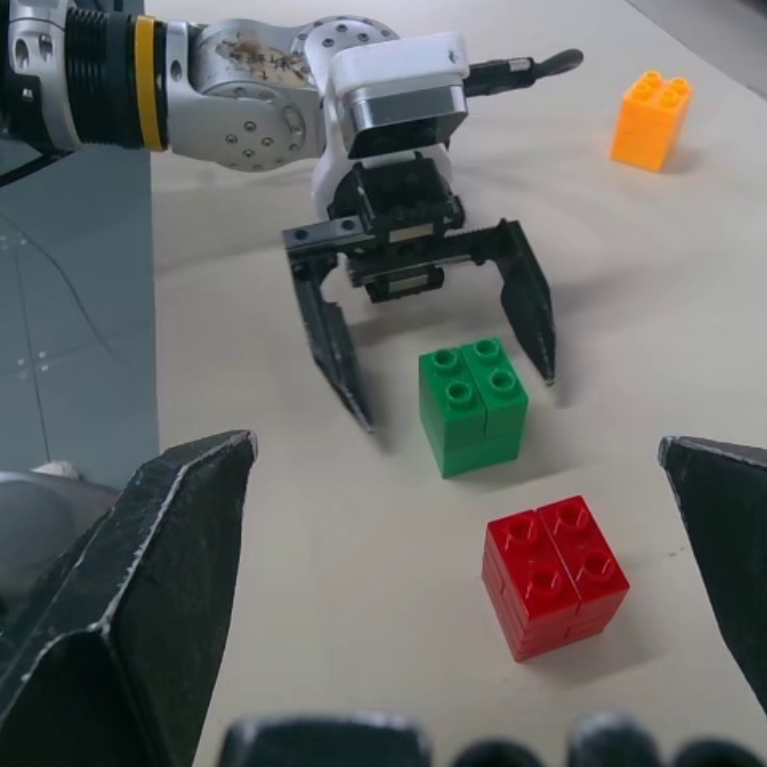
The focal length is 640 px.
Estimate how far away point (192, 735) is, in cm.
7.0
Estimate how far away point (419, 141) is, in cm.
23.6
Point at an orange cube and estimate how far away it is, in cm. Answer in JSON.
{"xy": [654, 107], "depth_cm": 34.1}
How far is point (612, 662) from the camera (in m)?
0.190
